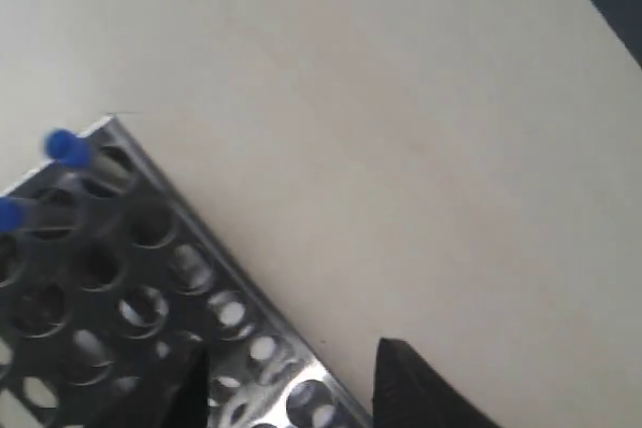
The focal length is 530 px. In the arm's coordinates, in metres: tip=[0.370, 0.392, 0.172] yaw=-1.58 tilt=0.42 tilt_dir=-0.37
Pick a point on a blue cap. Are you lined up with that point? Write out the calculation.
Blue cap: pixel (65, 147)
Where the gripper would land: (252, 321)
Gap right in the picture ≈ -0.066 m
Gap up in the picture ≈ 0.061 m
Picture right, in the arm's axes = (cos(yaw), sin(yaw)) = (cos(-1.58), sin(-1.58)) = (-0.009, -1.000)
Picture up, in the arm's axes = (-sin(yaw), cos(yaw)) = (1.000, -0.009)
Move = gap right × picture right + gap up × picture up = -0.066 × (-0.009, -1.000) + 0.061 × (1.000, -0.009) = (0.062, 0.065) m
New position = tip + move = (0.370, 0.392) + (0.062, 0.065) = (0.432, 0.457) m
Distance to move = √(0.062² + 0.065²) = 0.090 m
Lined up (within 0.02 m)? 0.090 ≥ 0.02, so no
